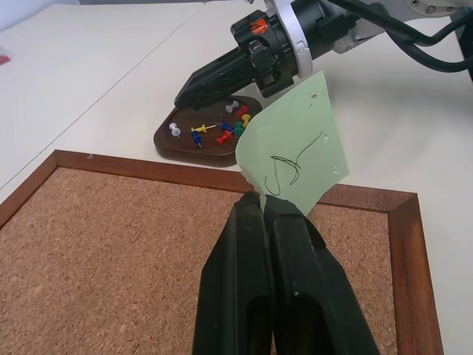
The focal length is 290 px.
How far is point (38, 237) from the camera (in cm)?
19.8
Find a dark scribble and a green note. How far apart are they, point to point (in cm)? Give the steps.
Dark scribble: at (294, 164), depth: about 12.7 cm
Green note: at (290, 149), depth: about 12.7 cm
Offset in the image plane: about 0.7 cm
Depth offset = 12.7 - 12.7 = 0.0 cm
Distance = sqrt(offset in the image plane^2 + depth offset^2) = sqrt(0.7^2 + 0.0^2) = 0.7 cm
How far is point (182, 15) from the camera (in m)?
0.526
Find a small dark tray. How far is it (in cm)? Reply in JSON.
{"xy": [214, 154], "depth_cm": 23.1}
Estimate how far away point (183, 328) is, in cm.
14.6
